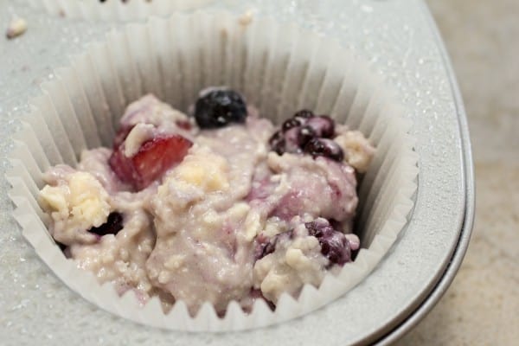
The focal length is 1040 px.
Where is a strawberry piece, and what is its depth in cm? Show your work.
Pixel: (149, 160)
Edge pixels: (116, 174), (191, 142)
Size in the image = sqrt((191 - 116)**2 + (174 - 142)**2) = 82 px
Real size ~ 1.4 cm
Depth = focal length * real size / size in the image = 1040 * 1.4 / 82 = 17.8 cm
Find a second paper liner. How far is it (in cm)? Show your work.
Pixel: (177, 82)
Edge pixels: (18, 134), (413, 144)
Size in the image = sqrt((413 - 18)**2 + (144 - 134)**2) = 395 px
Real size ~ 7.2 cm
Depth = focal length * real size / size in the image = 1040 * 7.2 / 395 = 19.0 cm
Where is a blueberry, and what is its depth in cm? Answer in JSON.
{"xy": [220, 109], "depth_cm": 18.9}
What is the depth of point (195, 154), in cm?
17.6
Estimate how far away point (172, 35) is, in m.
0.20
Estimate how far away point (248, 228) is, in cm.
16.7
